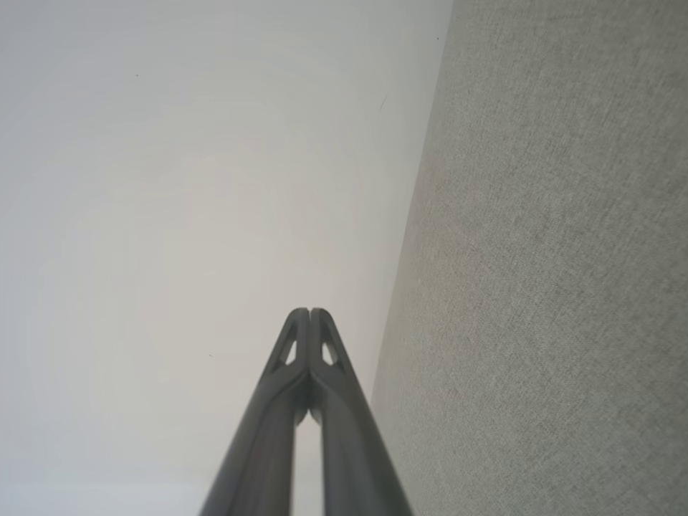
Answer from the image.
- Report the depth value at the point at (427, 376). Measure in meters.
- 0.327 meters
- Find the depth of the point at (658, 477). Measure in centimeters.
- 13.3 centimeters
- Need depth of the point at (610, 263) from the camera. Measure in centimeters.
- 15.1 centimeters
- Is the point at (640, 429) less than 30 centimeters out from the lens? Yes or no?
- yes
